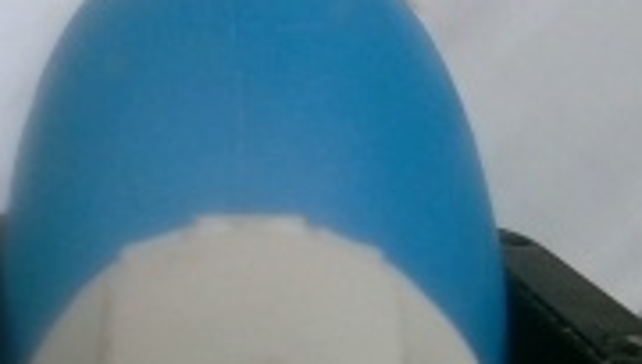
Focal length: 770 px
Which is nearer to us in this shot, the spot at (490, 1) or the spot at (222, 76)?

the spot at (222, 76)

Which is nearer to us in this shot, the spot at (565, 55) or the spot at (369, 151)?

the spot at (369, 151)

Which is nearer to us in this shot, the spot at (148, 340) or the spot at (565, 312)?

the spot at (148, 340)

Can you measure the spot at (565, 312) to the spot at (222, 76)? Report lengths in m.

~0.043 m

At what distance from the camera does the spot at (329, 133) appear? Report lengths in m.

~0.078 m

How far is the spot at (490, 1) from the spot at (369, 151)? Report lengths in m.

~0.346 m

